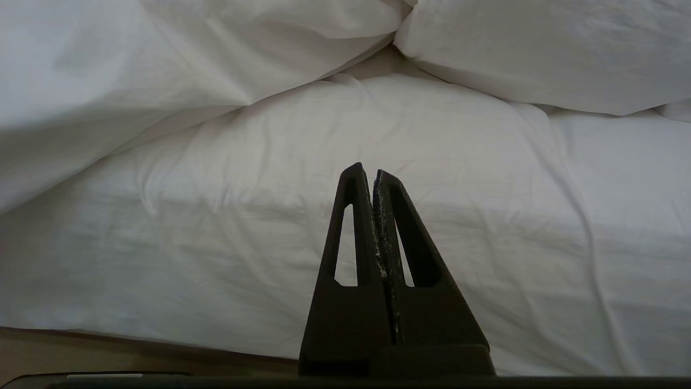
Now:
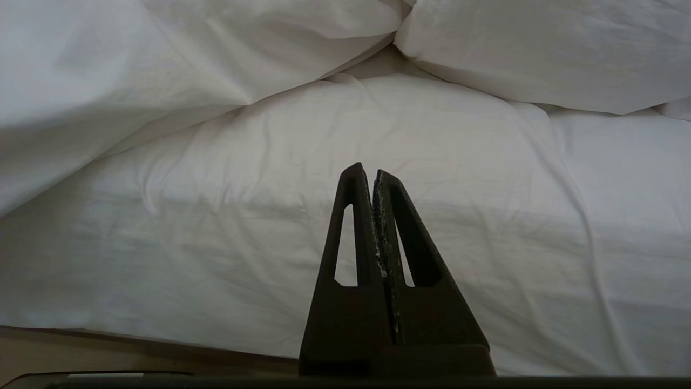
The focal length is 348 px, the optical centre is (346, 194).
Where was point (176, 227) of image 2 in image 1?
[175, 228]
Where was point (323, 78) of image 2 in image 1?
[322, 78]
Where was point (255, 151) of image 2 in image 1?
[254, 151]
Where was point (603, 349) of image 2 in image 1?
[602, 350]
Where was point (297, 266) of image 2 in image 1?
[297, 267]
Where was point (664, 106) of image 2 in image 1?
[664, 107]
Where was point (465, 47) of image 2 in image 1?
[465, 48]
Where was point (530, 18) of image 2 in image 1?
[531, 19]
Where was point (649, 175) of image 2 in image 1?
[649, 177]
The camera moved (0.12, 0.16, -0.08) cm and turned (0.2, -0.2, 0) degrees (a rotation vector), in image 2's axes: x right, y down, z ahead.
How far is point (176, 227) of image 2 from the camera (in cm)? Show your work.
In image 1: (175, 228)
Lens distortion: small
Without the rotation = (175, 228) rotated by (-0.2, 0.2, 0) degrees = (176, 229)
Disparity in y = 229 - 227 = 2 px, too small to triangulate
Estimated depth ≈ 29.6 cm
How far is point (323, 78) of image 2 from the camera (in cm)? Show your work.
In image 1: (322, 78)
Lens distortion: small
Without the rotation = (322, 78) rotated by (-0.2, 0.2, 0) degrees = (323, 79)
Disparity in y = 79 - 78 = 1 px, too small to triangulate
Estimated depth ≈ 32.7 cm
